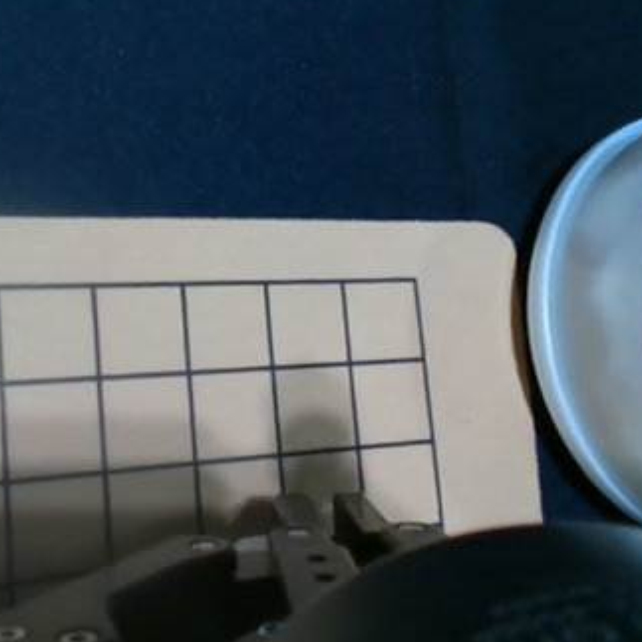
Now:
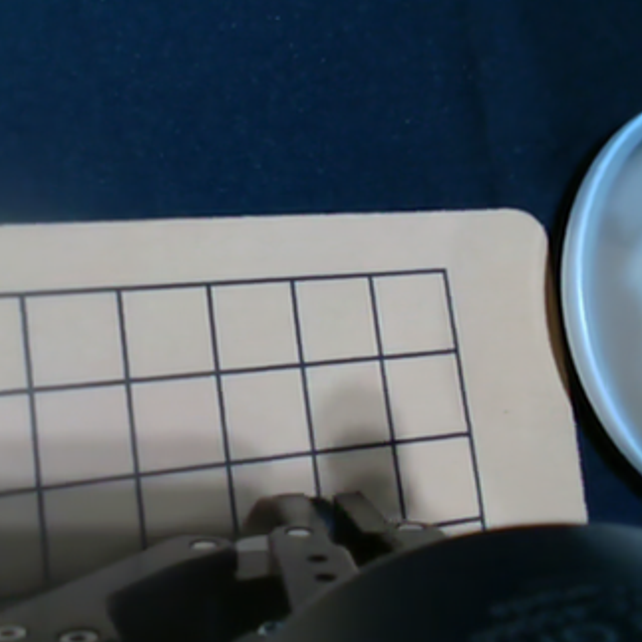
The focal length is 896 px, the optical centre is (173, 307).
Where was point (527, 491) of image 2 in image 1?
[485, 500]
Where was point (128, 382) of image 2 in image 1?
[99, 379]
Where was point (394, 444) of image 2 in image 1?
[359, 449]
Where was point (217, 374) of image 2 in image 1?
[188, 374]
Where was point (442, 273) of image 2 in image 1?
[412, 282]
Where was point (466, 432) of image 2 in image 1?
[429, 439]
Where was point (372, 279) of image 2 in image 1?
[344, 285]
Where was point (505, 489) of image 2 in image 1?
[465, 498]
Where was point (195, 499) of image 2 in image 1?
[161, 497]
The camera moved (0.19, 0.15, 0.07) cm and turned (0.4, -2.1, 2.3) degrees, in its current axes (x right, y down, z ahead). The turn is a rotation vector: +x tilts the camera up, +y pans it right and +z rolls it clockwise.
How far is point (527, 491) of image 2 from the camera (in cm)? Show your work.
In image 1: (485, 500)
Lens distortion: small
Without the rotation = (485, 500) rotated by (-0.4, 2.1, -2.3) degrees = (531, 496)
Parallax in y = 496 - 491 = 5 px, too small to triangulate
Estimated depth ≈ 25.0 cm
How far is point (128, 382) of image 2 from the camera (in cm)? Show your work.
In image 1: (99, 379)
Lens distortion: small
Without the rotation = (99, 379) rotated by (-0.4, 2.1, -2.3) degrees = (135, 387)
Parallax in x = 135 - 128 = 7 px, too small to triangulate
Estimated depth ≈ 21.7 cm
